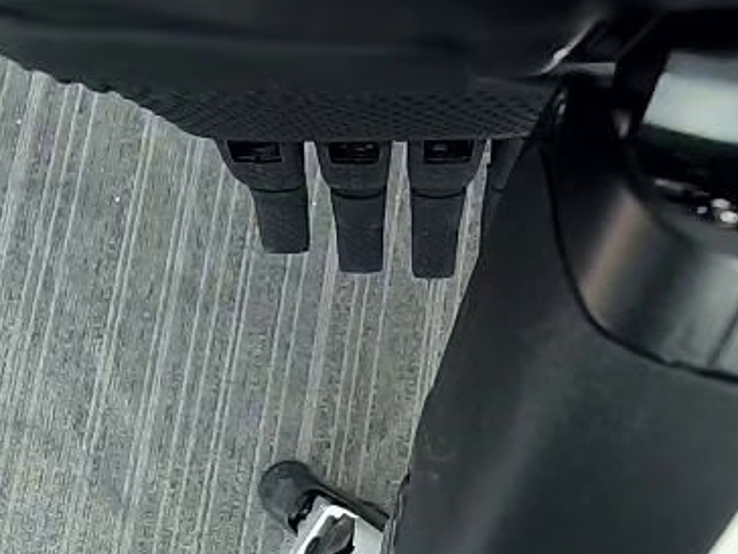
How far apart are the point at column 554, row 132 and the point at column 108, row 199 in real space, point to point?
644 millimeters
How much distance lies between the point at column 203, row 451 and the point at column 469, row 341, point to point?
613 millimeters
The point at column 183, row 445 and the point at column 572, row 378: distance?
631 millimeters
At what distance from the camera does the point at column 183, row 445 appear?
640 millimeters
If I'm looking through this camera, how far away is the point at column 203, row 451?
641 millimeters
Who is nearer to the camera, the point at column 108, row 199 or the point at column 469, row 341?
The point at column 469, row 341
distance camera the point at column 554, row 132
65 millimeters
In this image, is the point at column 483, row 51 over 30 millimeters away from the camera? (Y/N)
Y
